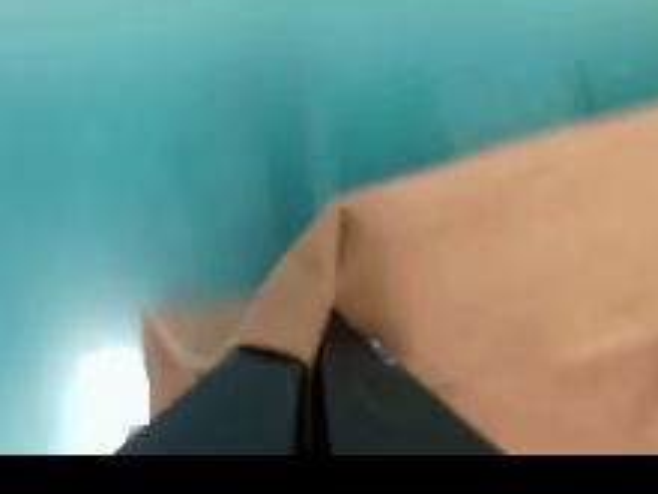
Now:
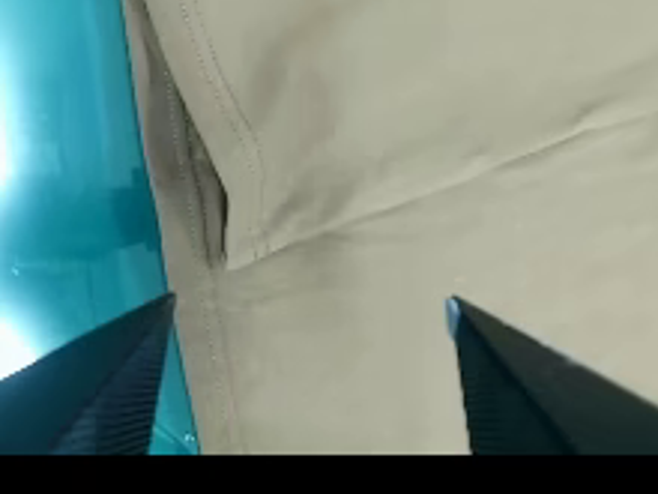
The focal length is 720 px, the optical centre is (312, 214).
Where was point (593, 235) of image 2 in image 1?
out of view
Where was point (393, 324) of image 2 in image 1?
out of view
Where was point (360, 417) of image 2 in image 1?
out of view
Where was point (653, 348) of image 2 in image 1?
out of view
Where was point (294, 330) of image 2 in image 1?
out of view
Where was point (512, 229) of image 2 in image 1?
out of view
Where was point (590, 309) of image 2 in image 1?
out of view
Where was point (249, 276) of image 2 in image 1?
out of view
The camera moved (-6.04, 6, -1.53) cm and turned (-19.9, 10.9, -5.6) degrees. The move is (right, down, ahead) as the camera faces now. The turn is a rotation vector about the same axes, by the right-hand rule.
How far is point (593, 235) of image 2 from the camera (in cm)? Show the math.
Same point in image 1: out of view, so can't triangulate
Depth by eye: about 38.0 cm
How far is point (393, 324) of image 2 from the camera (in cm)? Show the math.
Same point in image 1: out of view, so can't triangulate
Depth by eye: about 34.3 cm
